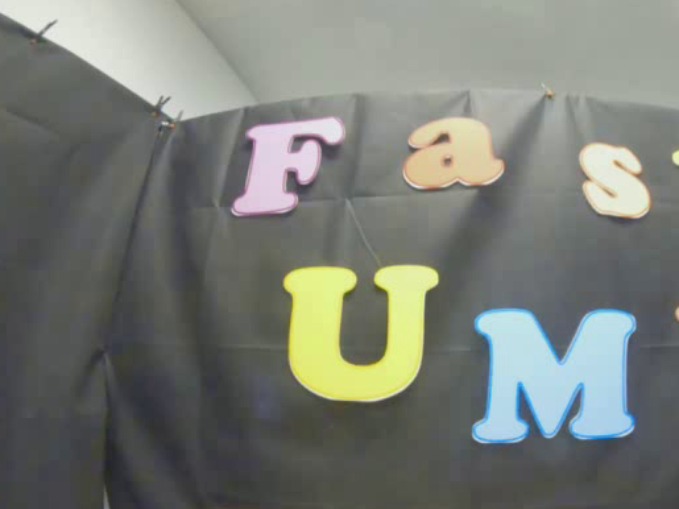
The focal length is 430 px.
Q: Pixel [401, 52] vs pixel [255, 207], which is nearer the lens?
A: pixel [255, 207]
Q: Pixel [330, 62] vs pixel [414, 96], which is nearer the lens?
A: pixel [414, 96]
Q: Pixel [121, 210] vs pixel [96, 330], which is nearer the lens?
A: pixel [96, 330]
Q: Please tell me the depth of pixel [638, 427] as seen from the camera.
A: approx. 0.696 meters
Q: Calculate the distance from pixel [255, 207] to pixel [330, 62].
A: approx. 1.587 meters
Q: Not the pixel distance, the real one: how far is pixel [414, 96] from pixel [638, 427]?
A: approx. 1.156 meters
